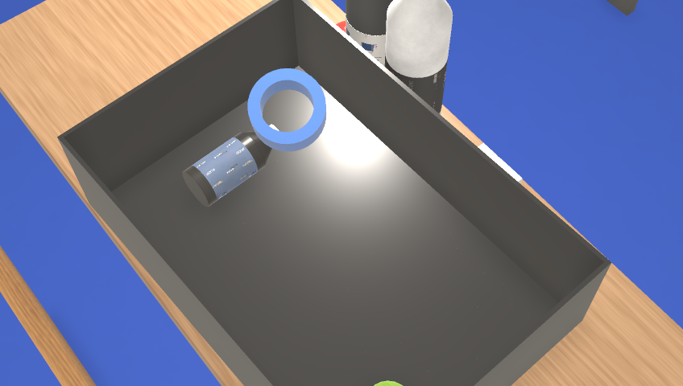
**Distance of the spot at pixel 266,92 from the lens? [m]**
About 1.32 m.

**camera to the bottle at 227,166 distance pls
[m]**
About 1.32 m.

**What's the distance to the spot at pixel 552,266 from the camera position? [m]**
About 1.22 m.

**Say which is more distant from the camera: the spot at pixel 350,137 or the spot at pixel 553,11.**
The spot at pixel 553,11.

